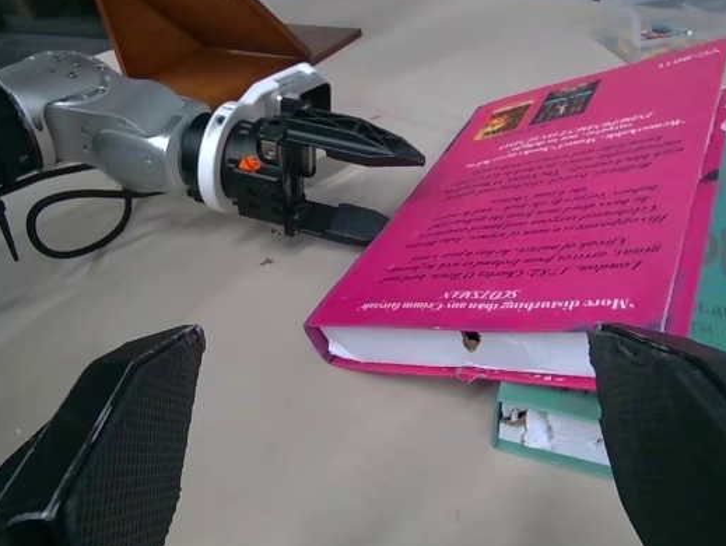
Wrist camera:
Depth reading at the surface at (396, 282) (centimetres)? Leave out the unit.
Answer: 26.1
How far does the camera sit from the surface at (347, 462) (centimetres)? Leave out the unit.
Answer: 22.8
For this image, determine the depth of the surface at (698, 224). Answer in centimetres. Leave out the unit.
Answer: 21.3
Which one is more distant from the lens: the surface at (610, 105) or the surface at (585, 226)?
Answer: surface at (610, 105)
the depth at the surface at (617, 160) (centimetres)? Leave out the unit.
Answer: 26.0
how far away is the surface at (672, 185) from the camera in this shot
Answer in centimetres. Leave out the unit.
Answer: 22.8
